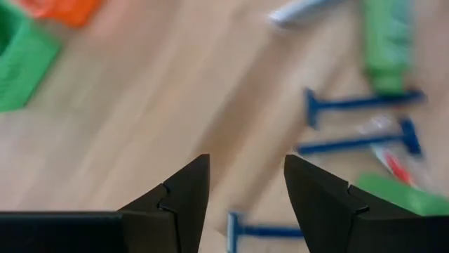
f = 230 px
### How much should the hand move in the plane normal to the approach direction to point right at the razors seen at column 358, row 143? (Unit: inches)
Right by 4.9 in, down by 1.5 in

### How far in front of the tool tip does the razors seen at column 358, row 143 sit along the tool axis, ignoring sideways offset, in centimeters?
About 11.5 cm

